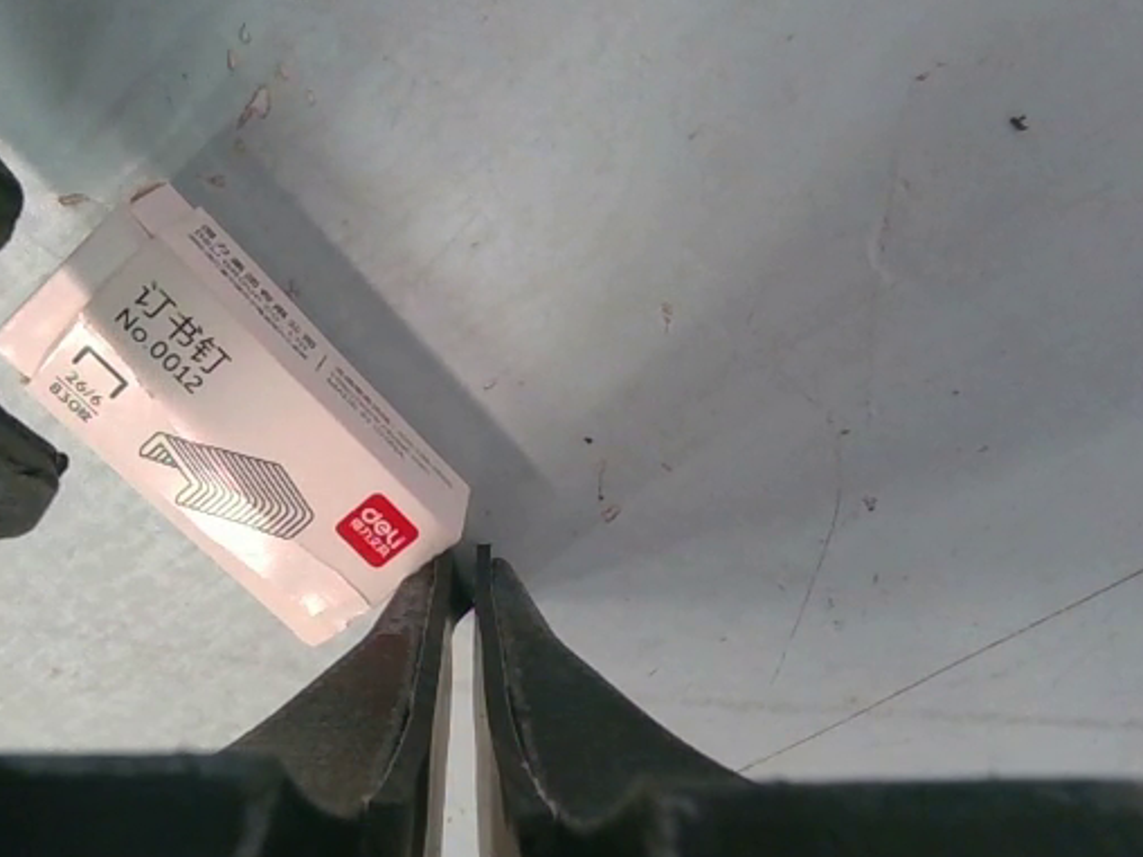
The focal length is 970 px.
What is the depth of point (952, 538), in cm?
14.1
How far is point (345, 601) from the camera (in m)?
0.133
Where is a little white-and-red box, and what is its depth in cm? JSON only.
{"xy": [160, 340], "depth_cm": 12.0}
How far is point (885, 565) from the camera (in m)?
0.144
